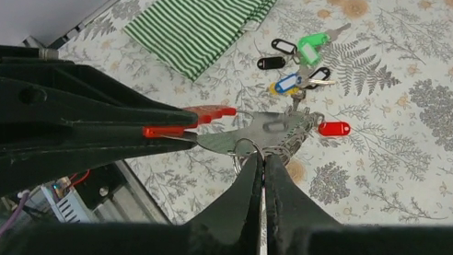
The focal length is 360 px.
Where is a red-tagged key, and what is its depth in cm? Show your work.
Position in the image: (329, 128)
Edge pixels: (319, 128), (350, 128)
Apparent size = 350 - 319 = 31 px
True size ≈ 4.7 cm
Depth = focal length * true size / apparent size = 360 * 4.7 / 31 = 54.6 cm
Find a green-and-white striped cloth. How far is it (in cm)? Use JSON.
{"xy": [189, 27], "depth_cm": 66.1}
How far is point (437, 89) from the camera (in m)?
0.55
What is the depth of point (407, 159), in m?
0.52
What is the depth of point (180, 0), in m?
0.69
